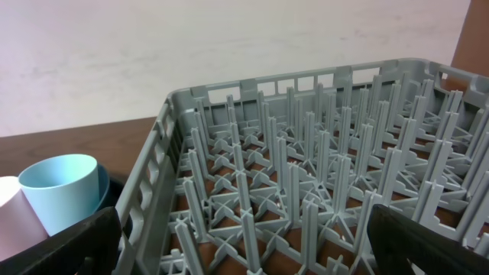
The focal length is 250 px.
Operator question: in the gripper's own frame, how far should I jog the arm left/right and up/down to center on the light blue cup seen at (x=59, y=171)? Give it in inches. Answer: Left: 9.0 in; down: 3.8 in.
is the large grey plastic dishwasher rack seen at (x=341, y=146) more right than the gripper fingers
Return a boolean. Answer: True
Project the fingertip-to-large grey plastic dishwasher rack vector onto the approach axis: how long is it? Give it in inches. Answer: ~10.3 in.
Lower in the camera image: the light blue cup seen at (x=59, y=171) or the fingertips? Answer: The fingertips.
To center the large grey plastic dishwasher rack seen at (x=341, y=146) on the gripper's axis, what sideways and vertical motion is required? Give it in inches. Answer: Right: 5.8 in; down: 3.8 in.
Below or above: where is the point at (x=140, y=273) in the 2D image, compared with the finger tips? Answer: Below.
